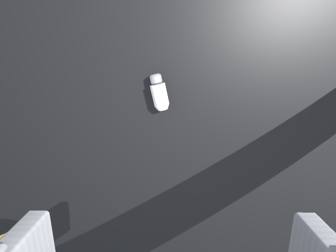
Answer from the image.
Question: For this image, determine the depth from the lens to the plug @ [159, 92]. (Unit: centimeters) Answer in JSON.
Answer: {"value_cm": 29.1}

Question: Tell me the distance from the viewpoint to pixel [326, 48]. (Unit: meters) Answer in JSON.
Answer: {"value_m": 0.294}

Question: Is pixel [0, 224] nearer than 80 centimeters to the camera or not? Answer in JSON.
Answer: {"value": true}

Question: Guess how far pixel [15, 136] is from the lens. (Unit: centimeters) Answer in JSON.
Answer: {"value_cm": 33.4}

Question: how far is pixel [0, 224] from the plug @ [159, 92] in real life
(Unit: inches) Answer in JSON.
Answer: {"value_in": 14.7}

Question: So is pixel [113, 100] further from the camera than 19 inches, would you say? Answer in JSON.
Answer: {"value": false}

